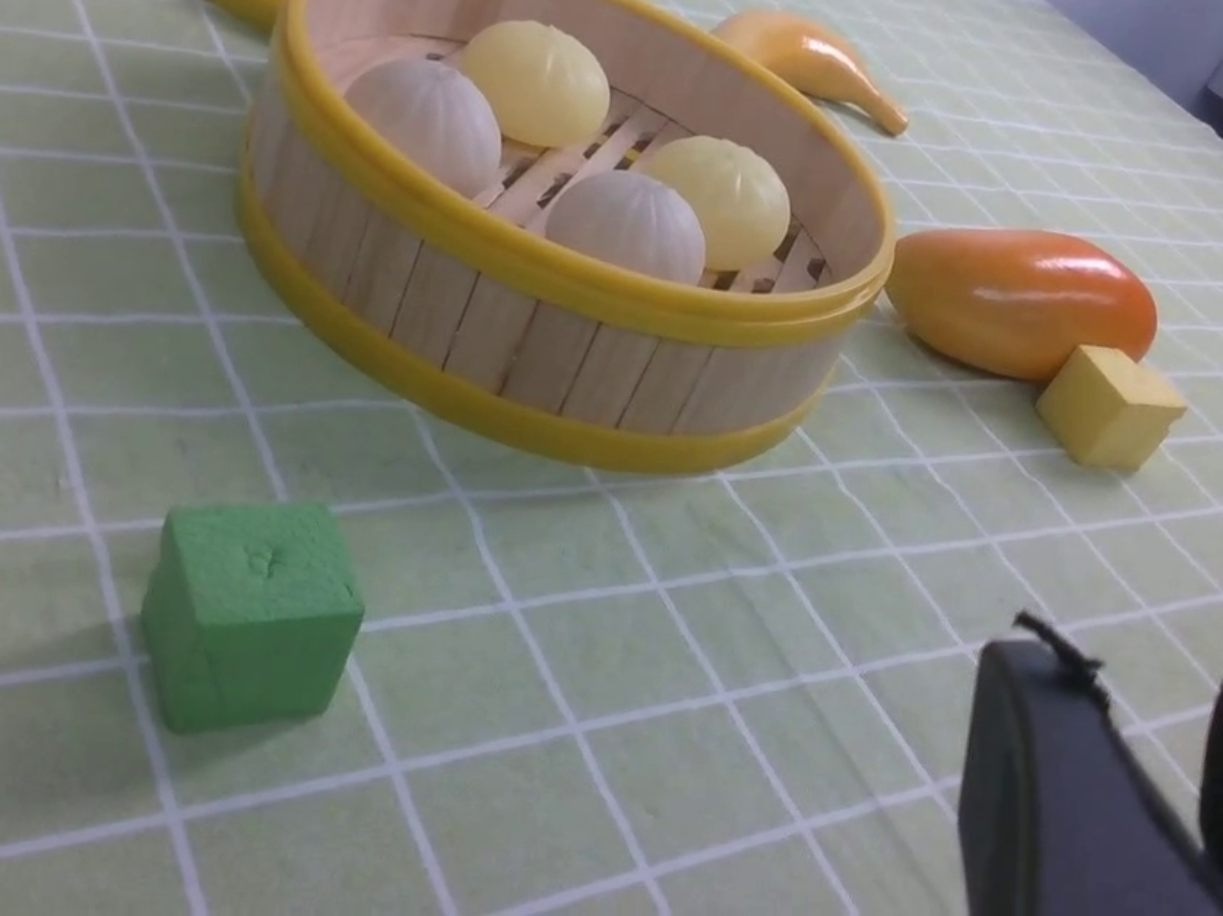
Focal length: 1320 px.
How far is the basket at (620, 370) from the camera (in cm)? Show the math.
Real size ≈ 19.7 cm
Opposite edges: (266, 82), (841, 347)
Size in the image = √((841 − 266)² + (347 − 82)²) = 633 px
Distance = focal length × real size ÷ size in the image = 1320 × 19.7 ÷ 633 = 41.1 cm
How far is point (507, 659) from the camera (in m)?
0.330
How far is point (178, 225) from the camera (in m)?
0.412
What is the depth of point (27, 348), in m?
0.347
